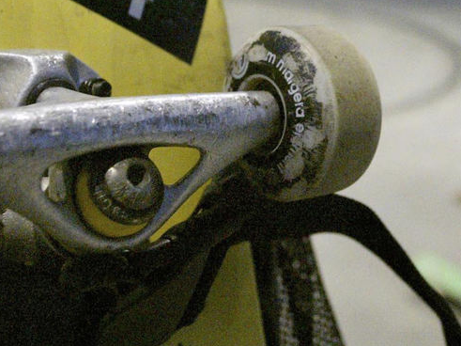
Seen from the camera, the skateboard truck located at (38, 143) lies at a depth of 0.29 meters.
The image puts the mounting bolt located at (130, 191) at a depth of 0.32 meters.
